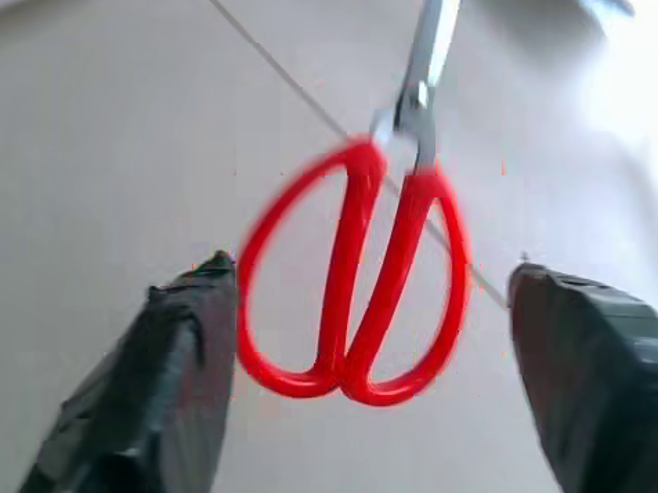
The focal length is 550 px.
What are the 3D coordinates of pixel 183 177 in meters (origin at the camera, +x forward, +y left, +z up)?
(0.214, 0.058, 0.027)

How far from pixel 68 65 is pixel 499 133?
0.666 ft

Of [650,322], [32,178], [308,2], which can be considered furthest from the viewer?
[308,2]

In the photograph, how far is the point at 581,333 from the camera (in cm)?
7.5

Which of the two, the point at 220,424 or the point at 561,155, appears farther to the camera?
the point at 561,155

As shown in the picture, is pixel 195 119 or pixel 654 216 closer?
pixel 195 119

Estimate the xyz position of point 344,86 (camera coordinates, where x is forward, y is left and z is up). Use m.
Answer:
(0.252, -0.008, 0.074)

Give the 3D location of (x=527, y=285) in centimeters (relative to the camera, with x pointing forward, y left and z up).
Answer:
(9.5, -3.5, -0.7)

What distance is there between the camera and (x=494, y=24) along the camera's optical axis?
29.4 centimetres

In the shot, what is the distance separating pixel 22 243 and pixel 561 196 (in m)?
0.254

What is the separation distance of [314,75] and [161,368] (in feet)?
0.678

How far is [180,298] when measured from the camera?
0.253 ft

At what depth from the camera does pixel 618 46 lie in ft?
1.064

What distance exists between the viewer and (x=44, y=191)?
19.4 centimetres

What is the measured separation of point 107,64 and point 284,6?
0.087m

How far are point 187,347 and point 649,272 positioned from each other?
1.003ft

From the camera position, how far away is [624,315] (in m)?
0.073

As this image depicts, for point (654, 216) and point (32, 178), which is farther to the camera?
point (654, 216)

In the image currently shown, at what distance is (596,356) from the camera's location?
71 millimetres

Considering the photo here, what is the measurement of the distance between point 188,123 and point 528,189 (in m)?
0.173

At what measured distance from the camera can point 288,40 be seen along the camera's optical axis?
24.8 cm

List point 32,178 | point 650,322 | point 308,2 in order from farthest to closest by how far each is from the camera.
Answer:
point 308,2
point 32,178
point 650,322

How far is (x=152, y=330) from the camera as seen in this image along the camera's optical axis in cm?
7.0
